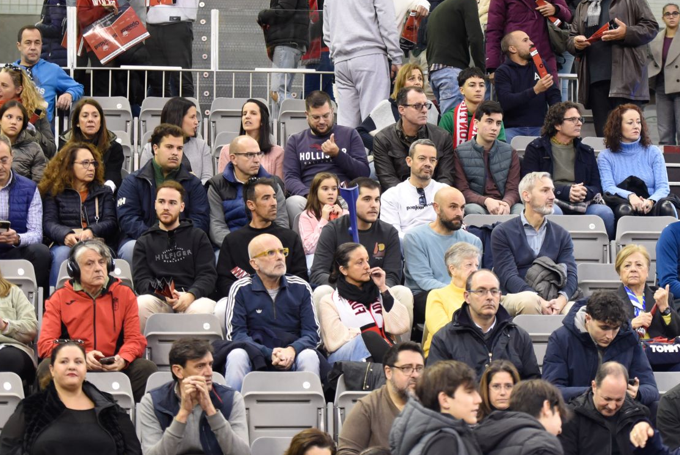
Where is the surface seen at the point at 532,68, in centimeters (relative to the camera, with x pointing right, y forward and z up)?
(155, 2417, 128)

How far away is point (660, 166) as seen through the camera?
22385mm

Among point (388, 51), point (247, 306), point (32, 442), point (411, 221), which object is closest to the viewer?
point (32, 442)

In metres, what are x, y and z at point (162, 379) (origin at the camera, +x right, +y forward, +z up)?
(-0.97, 16.35, -0.83)

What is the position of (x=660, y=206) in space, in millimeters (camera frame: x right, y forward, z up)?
(2347, 21949, 157)

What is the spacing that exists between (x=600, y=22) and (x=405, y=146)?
3.70m

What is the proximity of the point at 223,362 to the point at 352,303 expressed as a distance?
1.10 metres

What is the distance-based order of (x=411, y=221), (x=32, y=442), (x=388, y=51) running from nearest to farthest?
1. (x=32, y=442)
2. (x=411, y=221)
3. (x=388, y=51)

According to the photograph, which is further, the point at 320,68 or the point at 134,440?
the point at 320,68

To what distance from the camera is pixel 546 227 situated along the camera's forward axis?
64.3ft

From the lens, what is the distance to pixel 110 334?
17.0m

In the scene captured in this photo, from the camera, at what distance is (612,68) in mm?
24629

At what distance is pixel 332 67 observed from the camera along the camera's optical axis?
1051 inches

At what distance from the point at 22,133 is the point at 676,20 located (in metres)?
7.35

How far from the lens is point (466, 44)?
25.0m

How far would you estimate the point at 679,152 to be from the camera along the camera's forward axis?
24.8m

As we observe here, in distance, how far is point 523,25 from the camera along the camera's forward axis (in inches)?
971

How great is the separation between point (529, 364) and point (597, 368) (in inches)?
36.7

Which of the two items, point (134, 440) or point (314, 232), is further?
point (314, 232)

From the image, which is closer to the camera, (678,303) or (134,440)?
(134,440)

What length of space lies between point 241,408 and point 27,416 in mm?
1233

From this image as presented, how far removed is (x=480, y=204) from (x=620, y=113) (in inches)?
57.6

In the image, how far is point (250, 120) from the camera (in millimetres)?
21519
